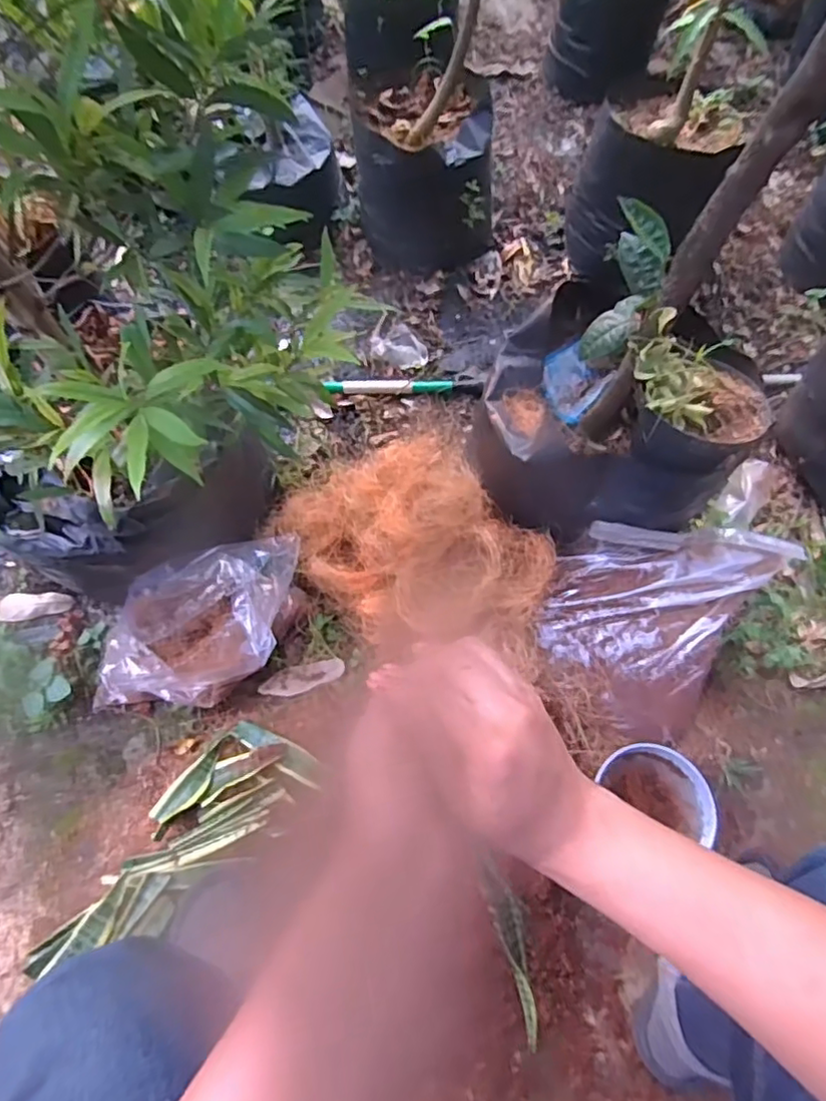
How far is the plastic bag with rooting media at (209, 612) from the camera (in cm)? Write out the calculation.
Endpoints: (94, 708), (295, 539)
Real size ≈ 36.9 cm
Apparent size = √((295 - 94)² + (708 - 539)²) = 263 px
Focal length ≈ 620 px
Distance from the camera = focal length × real size / apparent size = 620 × 36.9 / 263 = 87.0 cm
